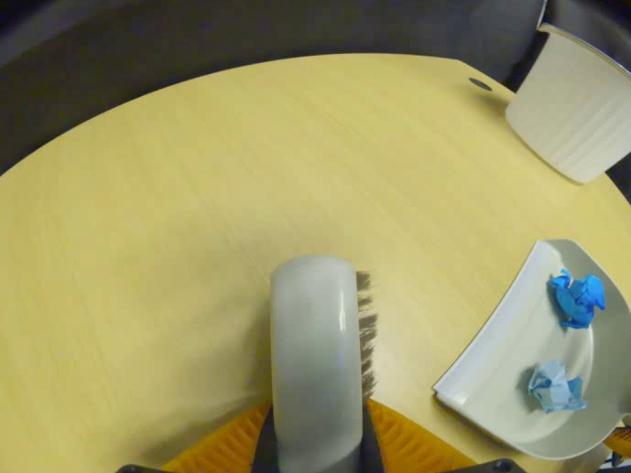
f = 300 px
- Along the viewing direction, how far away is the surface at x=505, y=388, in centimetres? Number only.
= 16.2
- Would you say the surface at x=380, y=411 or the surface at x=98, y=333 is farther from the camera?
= surface at x=98, y=333
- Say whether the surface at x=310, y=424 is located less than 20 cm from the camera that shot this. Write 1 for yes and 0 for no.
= 1
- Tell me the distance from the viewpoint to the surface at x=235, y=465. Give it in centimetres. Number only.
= 6.8
